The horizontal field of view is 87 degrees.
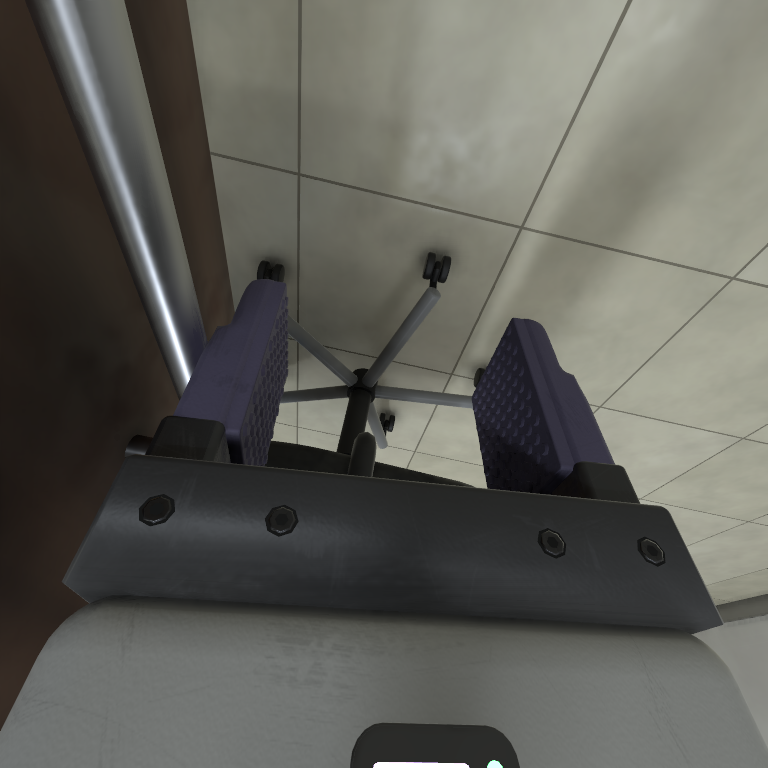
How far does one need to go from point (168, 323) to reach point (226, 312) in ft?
0.40

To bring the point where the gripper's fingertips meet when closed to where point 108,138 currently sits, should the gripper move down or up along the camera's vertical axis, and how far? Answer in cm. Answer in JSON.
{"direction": "up", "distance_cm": 2.1}

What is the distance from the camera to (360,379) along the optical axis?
0.90 meters

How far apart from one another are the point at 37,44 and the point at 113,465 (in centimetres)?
10.5

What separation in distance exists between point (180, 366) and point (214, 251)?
9.5 centimetres

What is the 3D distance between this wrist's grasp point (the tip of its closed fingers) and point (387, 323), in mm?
795

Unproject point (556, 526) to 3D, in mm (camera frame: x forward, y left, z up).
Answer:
(68, -29, -24)

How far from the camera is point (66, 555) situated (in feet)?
0.37

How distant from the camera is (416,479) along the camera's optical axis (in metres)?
0.53

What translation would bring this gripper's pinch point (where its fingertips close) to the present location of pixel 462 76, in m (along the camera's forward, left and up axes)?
(0.421, -0.105, 0.407)

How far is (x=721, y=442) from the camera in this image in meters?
1.08

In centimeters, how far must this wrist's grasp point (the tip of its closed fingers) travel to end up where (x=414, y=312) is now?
63.5

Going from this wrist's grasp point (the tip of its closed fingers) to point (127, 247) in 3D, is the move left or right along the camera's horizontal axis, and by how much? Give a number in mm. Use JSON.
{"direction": "left", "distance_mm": 44}

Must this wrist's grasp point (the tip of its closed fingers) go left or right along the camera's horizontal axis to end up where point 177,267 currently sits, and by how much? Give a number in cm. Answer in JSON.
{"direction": "left", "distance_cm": 3.9}

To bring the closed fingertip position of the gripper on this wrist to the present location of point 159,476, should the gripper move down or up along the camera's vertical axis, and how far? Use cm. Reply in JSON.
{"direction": "down", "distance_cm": 2.6}

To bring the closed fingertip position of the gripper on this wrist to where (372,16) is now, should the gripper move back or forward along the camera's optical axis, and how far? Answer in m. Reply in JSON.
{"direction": "forward", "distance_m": 0.386}

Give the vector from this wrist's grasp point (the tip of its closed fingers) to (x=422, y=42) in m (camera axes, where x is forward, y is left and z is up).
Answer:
(0.399, -0.048, 0.435)

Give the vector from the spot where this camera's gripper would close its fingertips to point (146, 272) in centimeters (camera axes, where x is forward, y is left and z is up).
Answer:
(-6.1, 4.3, 0.7)

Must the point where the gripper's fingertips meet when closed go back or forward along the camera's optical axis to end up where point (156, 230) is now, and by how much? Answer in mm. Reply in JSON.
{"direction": "back", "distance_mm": 66}

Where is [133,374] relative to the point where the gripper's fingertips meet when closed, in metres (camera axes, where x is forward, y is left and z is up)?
(-0.003, 0.081, -0.009)
